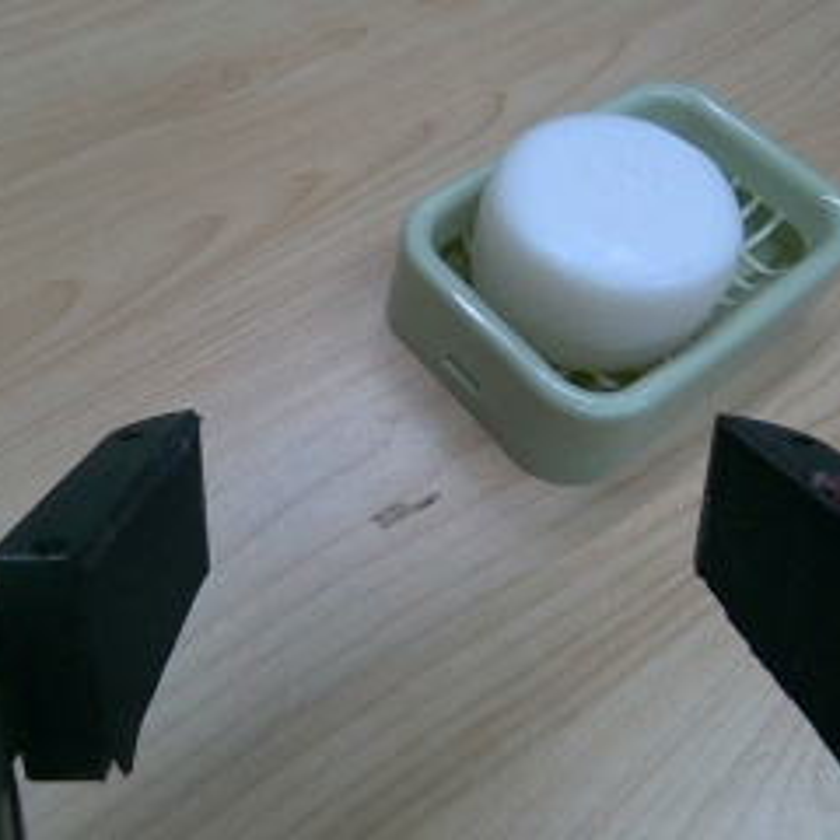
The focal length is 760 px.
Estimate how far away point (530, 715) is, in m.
0.175
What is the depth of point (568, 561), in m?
0.194
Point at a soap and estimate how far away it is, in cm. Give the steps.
Pixel: (603, 239)
Edge pixels: (512, 145), (698, 330)
Apparent size = √((698 - 512)² + (330 - 145)²) = 262 px
Real size ≈ 6.6 cm
Depth = focal length · real size / apparent size = 760 · 6.6 / 262 = 19.1 cm
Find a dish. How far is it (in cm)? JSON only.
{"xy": [481, 358], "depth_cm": 19.4}
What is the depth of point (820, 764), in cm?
17.4
